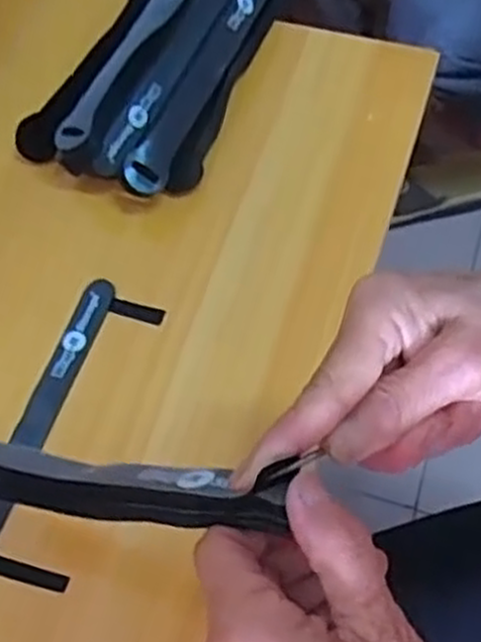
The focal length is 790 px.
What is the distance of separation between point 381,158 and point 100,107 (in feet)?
0.616

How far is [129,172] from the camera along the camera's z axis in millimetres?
491

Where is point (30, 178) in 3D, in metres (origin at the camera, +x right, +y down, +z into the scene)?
(-0.137, -0.092, 0.532)

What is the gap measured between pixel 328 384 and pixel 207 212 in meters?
0.310

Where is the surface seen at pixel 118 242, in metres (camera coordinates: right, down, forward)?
(-0.080, -0.052, 0.535)

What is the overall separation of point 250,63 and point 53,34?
0.184 m

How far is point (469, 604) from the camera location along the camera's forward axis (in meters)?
0.501

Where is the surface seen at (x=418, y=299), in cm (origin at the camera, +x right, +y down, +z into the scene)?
(6.0, -0.7, 26.4)

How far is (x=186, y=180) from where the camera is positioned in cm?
51.3

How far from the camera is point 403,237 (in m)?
1.055

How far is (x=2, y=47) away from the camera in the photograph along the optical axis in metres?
0.660

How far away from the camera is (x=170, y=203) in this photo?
535mm

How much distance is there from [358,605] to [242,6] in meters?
0.432

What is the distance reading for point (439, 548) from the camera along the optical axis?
20.26 inches

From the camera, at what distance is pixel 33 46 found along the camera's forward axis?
661mm

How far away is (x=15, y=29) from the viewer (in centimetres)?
65.2
